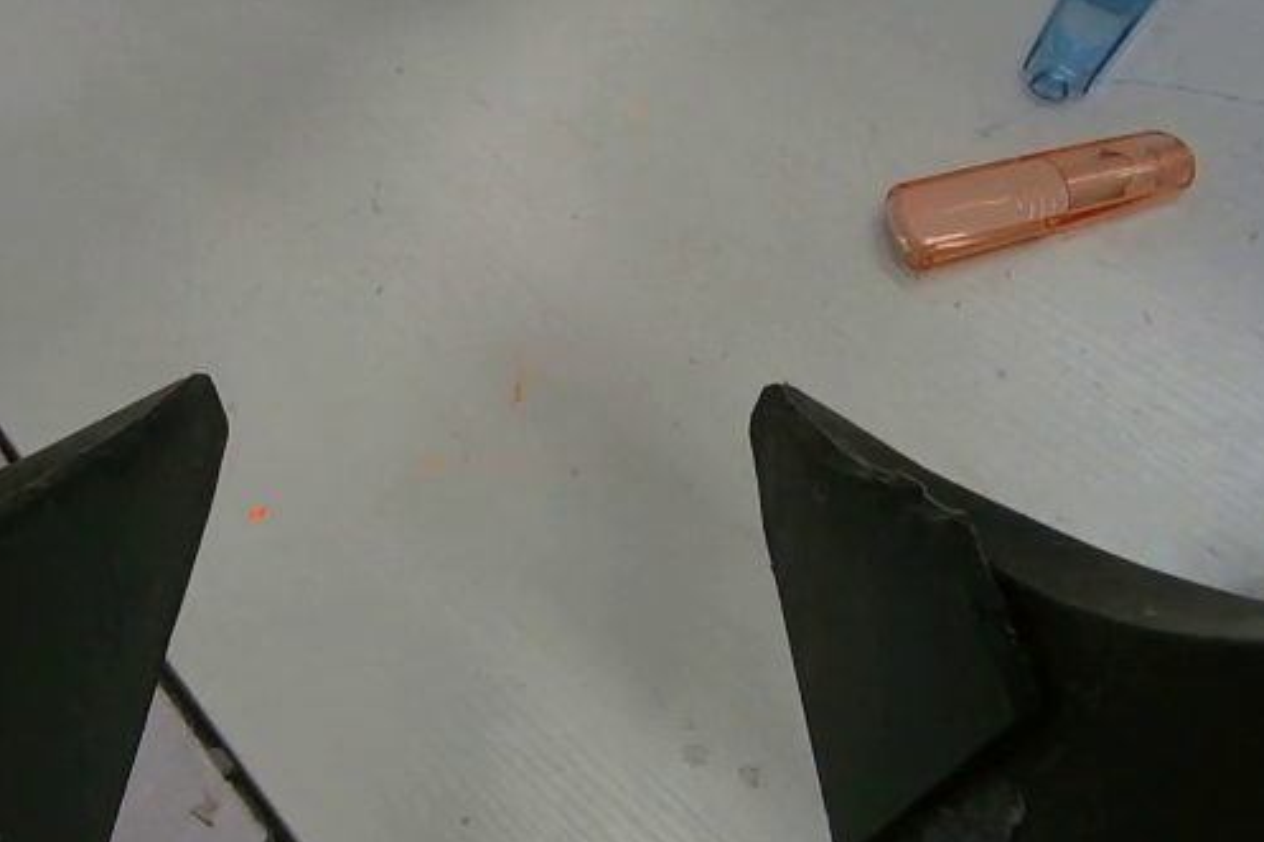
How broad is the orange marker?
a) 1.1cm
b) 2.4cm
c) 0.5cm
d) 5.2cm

b

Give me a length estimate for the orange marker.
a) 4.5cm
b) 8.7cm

b

